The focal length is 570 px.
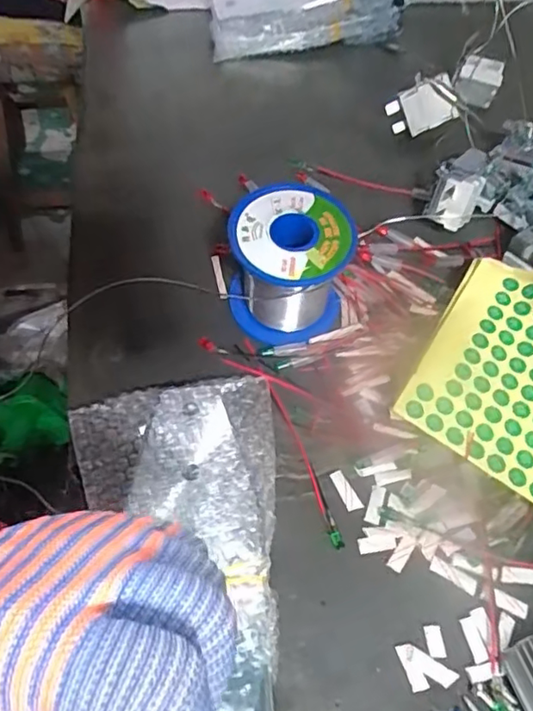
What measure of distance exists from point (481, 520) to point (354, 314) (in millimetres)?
133

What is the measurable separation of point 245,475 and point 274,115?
293 mm

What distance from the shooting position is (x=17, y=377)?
0.92m

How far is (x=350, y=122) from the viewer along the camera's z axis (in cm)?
44.7

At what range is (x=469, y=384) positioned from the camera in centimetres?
30.5

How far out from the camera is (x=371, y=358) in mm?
328

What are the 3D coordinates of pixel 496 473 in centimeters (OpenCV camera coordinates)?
(11.5, 5.9, 28.5)

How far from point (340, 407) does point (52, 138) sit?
1.54 metres

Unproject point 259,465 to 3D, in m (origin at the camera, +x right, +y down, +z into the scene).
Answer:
(-0.003, 0.053, 0.273)

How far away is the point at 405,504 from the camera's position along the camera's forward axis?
0.930ft

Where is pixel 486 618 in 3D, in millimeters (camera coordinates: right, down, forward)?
(100, 119, 259)

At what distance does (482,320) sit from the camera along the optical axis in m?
0.33

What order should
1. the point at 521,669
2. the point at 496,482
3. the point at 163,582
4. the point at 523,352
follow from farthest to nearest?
the point at 523,352
the point at 496,482
the point at 521,669
the point at 163,582

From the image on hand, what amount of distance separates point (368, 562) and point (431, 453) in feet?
0.21

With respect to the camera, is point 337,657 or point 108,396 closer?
point 337,657

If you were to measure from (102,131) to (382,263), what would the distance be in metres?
0.22

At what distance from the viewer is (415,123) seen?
16.38 inches

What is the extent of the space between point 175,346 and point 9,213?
4.344 ft

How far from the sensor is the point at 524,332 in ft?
1.07

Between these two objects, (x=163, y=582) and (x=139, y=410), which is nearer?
(x=163, y=582)

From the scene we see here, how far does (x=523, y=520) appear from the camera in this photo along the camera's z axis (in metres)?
0.28

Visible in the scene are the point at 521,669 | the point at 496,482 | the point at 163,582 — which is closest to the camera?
the point at 163,582
